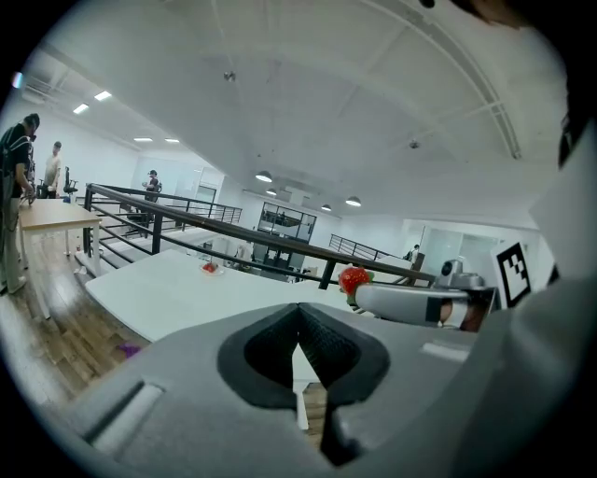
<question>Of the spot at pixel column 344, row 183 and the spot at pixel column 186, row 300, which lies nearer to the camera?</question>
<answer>The spot at pixel column 186, row 300 sits closer.</answer>
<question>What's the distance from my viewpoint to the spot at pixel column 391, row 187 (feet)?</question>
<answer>It's about 13.4 ft away.</answer>
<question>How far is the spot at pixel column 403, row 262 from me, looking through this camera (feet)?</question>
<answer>It's about 10.1 ft away.</answer>
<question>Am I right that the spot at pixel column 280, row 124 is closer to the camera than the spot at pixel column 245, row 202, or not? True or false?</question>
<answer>true</answer>
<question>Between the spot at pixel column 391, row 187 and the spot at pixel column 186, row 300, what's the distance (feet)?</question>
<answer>About 17.8 ft, straight-line.</answer>
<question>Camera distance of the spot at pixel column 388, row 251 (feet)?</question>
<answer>Maybe 15.9 ft.</answer>
